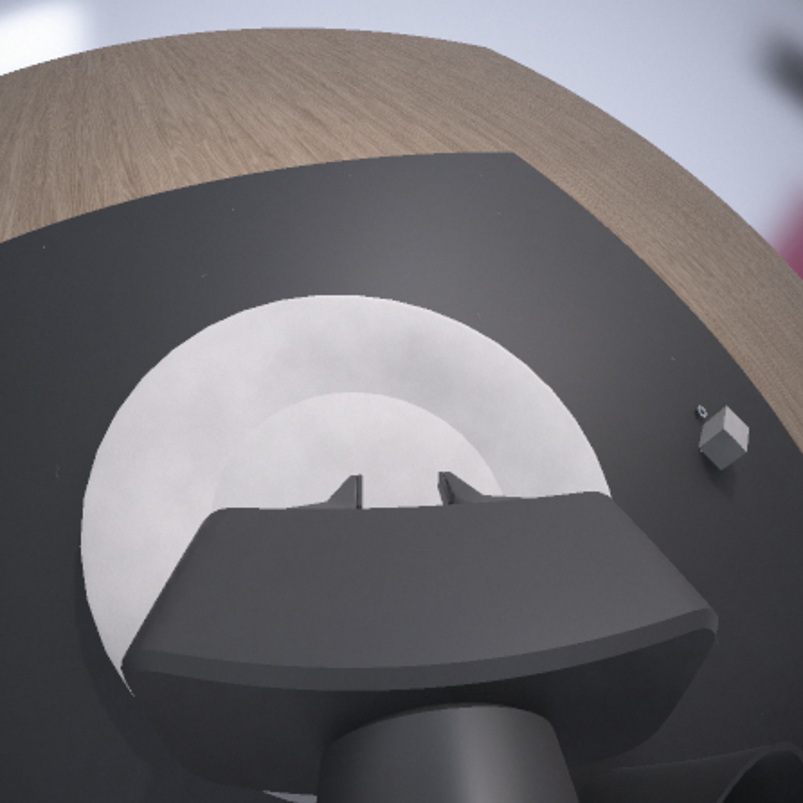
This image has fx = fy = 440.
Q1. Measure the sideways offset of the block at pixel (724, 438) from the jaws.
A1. Around 0.228m right.

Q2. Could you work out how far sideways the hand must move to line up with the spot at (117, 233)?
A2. 0.189m left or so.

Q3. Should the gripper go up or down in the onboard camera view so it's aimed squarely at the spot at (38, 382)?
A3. Shift up.

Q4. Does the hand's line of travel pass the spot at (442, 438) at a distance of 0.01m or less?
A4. no

